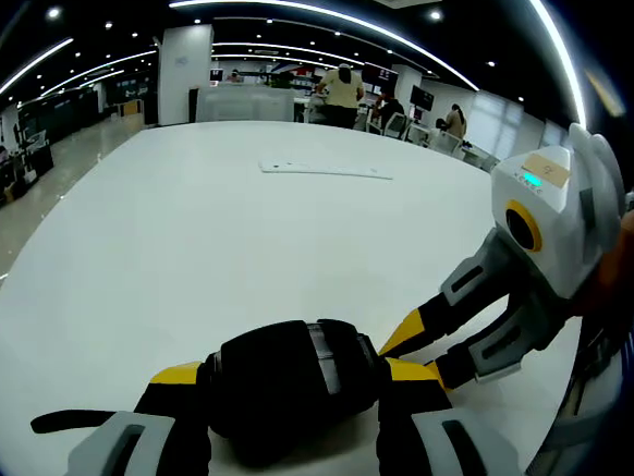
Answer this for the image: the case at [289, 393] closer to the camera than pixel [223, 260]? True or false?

true

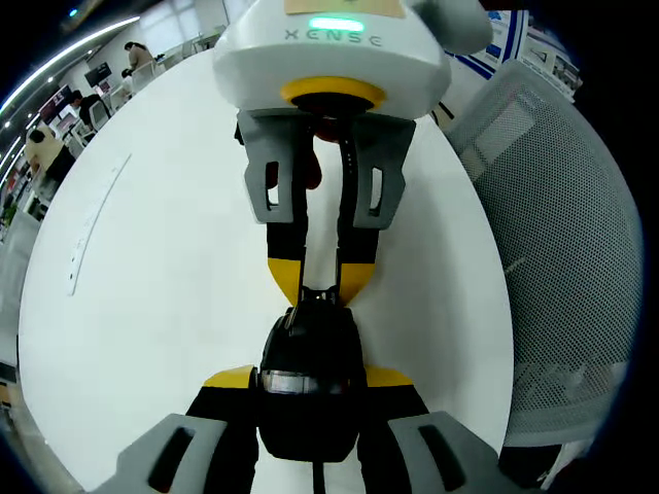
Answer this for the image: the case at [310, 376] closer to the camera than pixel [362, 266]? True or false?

true

